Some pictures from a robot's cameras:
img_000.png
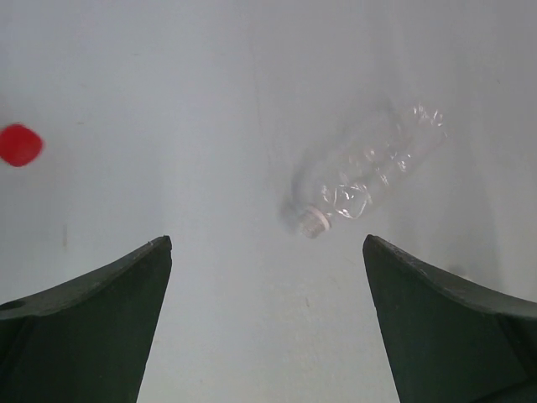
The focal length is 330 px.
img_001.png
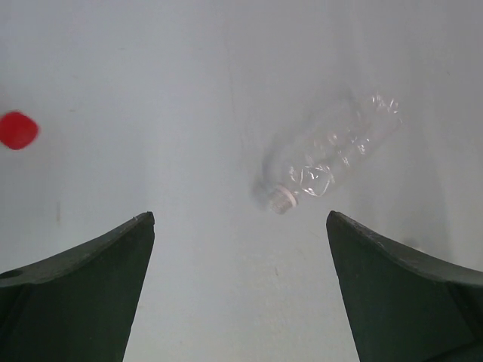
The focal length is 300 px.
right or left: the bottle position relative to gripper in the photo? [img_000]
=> right
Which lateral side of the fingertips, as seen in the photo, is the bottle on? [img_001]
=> right
